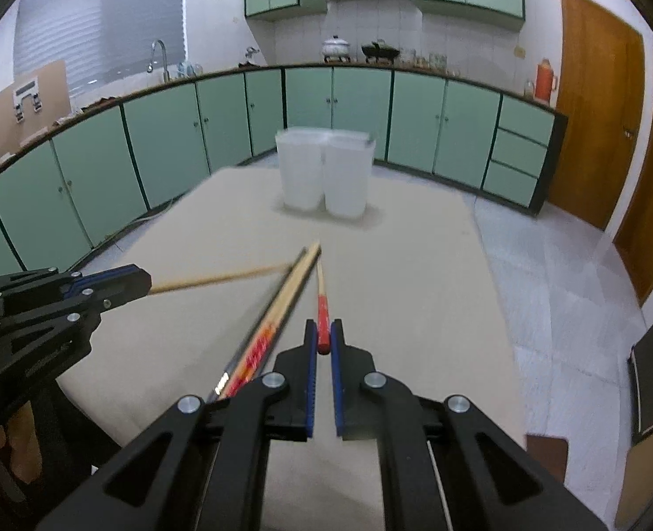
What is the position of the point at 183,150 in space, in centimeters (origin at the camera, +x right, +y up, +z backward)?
(-87.7, 70.6, -139.2)

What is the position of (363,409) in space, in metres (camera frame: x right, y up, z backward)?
(0.011, -0.041, -0.069)

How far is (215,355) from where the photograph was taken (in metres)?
0.245

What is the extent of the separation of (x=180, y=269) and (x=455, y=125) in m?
1.762

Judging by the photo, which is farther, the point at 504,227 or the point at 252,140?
the point at 252,140

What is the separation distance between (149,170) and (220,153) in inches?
21.07

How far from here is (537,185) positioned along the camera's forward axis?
4.329ft

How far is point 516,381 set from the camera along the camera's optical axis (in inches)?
8.46

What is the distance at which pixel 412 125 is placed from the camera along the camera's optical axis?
5.252 feet

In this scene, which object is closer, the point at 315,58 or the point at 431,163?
the point at 431,163

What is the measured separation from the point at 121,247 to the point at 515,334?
6.331ft

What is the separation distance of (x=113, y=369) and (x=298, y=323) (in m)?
0.224

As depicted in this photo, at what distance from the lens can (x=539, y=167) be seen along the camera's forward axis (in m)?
1.250

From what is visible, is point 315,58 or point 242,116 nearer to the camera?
point 242,116

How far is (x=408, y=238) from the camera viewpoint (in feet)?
1.290

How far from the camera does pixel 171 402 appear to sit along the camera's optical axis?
20.1 cm

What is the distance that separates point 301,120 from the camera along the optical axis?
2.020 m
